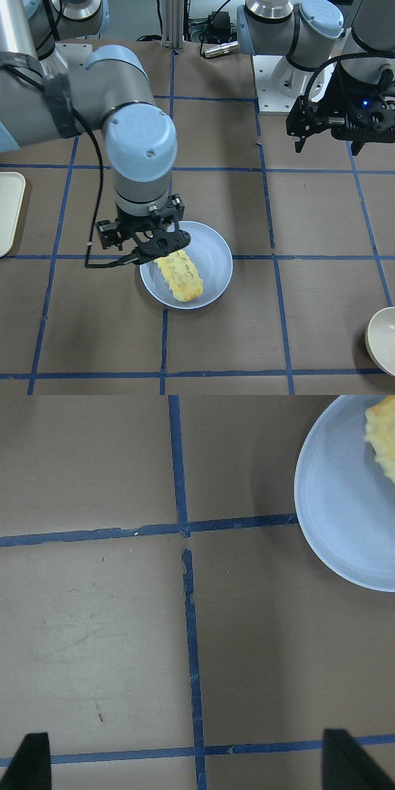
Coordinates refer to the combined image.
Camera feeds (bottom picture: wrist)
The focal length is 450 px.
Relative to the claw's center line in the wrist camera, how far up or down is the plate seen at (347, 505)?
Moving 101 mm up aligns it.
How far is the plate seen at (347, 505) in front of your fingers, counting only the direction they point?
That'd be 288 mm.
